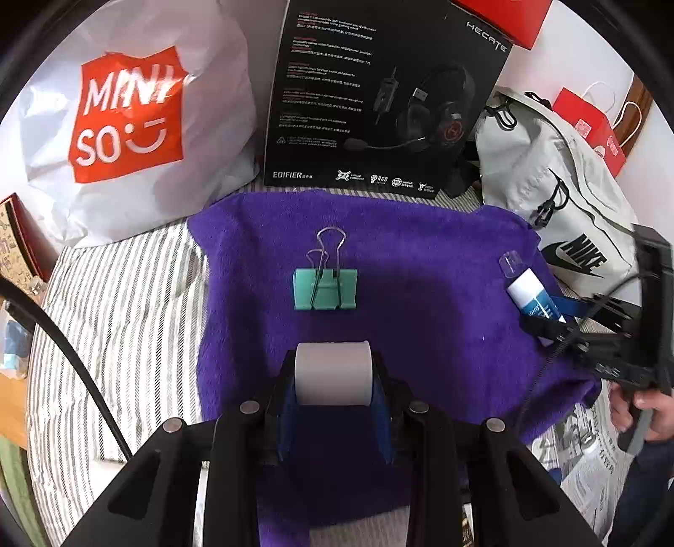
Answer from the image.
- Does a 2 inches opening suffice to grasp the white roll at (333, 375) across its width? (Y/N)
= Y
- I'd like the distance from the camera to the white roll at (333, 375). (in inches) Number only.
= 3.9
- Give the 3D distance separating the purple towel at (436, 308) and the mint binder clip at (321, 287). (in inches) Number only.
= 3.7
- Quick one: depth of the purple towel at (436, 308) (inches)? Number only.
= 7.6
